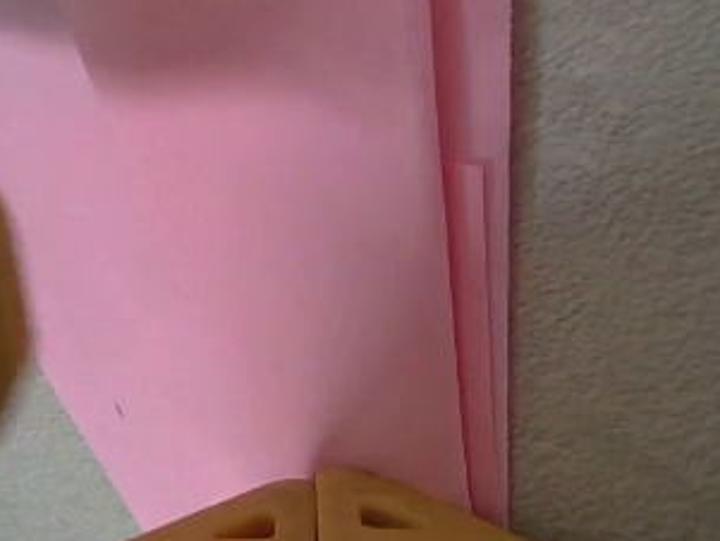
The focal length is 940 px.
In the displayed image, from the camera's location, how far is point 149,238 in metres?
0.098

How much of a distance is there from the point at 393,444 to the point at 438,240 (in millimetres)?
21

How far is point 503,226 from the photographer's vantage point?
0.072 m

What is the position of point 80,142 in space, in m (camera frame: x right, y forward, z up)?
(-0.030, 0.100, 0.014)

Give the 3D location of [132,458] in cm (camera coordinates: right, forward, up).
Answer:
(-2.7, 11.5, -2.2)

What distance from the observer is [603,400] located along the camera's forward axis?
0.241ft

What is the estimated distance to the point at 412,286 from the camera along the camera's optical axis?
0.256 feet

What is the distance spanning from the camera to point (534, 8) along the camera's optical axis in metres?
0.065

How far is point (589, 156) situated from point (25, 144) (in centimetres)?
6.8

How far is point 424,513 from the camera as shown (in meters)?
0.084

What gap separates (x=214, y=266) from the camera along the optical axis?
93mm

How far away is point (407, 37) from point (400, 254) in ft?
0.059

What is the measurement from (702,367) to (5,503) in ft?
0.365

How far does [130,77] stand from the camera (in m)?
0.091

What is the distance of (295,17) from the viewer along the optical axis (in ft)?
0.245

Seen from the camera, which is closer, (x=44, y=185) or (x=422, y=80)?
(x=422, y=80)

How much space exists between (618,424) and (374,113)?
3.0 cm

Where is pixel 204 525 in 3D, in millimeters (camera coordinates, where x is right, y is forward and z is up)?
(-13, 81, -21)

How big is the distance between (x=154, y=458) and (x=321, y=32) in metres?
0.060

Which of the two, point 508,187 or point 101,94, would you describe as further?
point 101,94

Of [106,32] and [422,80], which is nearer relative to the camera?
[422,80]
